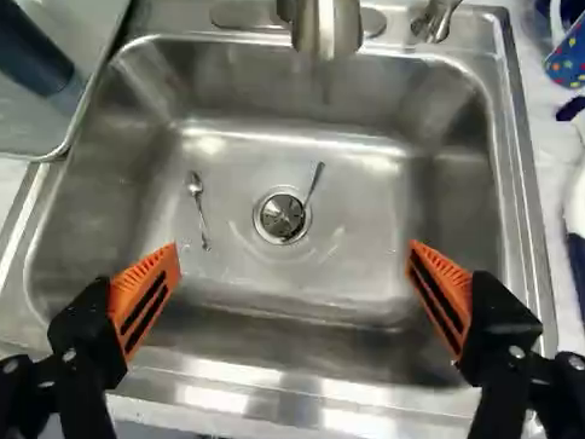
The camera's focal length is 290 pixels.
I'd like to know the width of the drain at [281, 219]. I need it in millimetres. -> About 102 mm.
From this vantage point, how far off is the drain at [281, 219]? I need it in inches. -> The drain at [281, 219] sits about 21.1 in away.
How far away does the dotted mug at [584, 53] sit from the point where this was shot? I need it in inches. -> 12.9 in.
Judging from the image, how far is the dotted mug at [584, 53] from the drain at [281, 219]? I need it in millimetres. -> Estimated: 470 mm.
